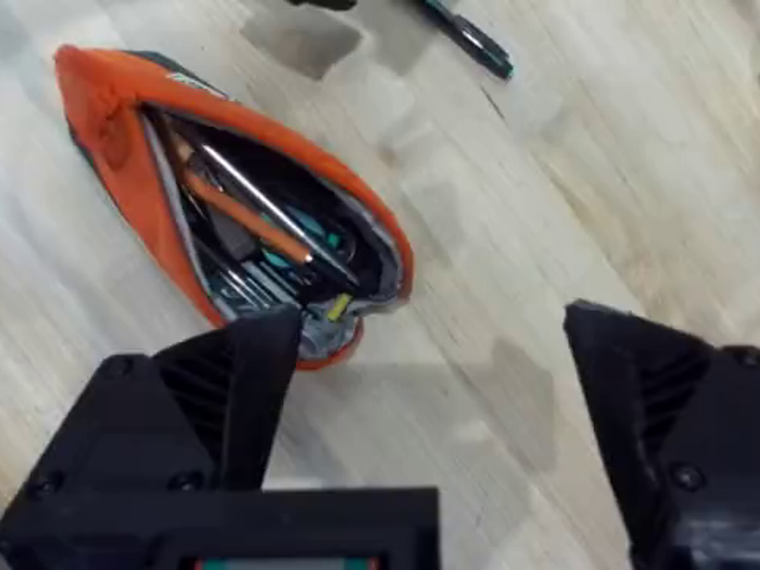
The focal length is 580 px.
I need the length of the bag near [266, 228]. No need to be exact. Approx. 0.21 m
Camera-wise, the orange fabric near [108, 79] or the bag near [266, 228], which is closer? The orange fabric
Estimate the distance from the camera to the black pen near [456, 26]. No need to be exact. Approx. 0.40 m
